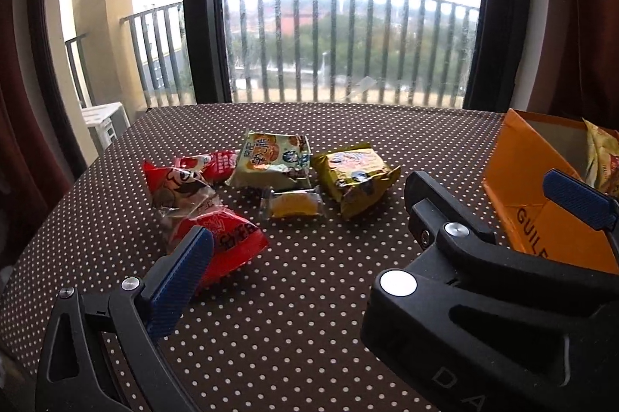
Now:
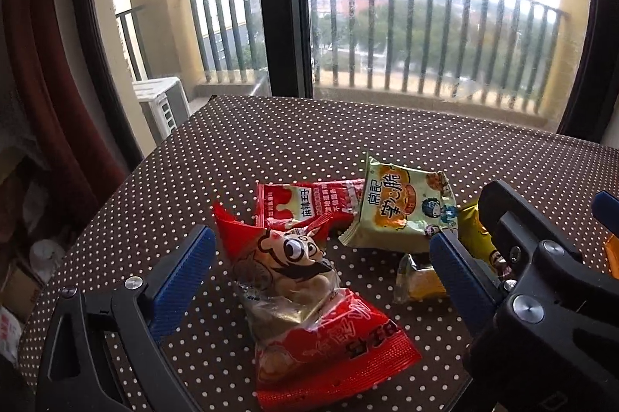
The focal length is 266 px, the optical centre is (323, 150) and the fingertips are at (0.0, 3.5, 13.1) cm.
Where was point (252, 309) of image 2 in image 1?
[163, 221]
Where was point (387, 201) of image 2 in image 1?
[257, 154]
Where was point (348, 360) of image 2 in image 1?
[223, 252]
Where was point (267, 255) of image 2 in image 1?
[171, 181]
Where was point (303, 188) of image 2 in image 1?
[205, 156]
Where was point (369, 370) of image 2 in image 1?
[236, 256]
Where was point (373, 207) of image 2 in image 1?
[246, 159]
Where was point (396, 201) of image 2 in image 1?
[264, 154]
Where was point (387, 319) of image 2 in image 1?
[247, 221]
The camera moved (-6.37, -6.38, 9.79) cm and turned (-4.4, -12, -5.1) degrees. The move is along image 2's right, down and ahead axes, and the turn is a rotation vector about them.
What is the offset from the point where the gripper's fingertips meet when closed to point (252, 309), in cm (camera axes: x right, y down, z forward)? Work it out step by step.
Same point in image 1: (163, 221)
Lens distortion: too large to triangulate
Estimated depth: about 13.7 cm
Right of the camera: about -4.3 cm
Down from the camera: about 9.7 cm
Offset = (right, down, depth) - fingertips = (-4.3, 9.7, 13.7) - (0.0, 3.5, 13.1) = (-4.3, 6.2, 0.6) cm
Between the fingers? no
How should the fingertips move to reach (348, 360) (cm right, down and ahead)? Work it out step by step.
Same point in image 1: (223, 252)
Lens distortion: too large to triangulate
Estimated depth: about 11.5 cm
Right of the camera: about 1.4 cm
Down from the camera: about 11.9 cm
Offset = (right, down, depth) - fingertips = (1.4, 11.9, 11.5) - (0.0, 3.5, 13.1) = (1.4, 8.4, -1.6) cm
Between the fingers? no
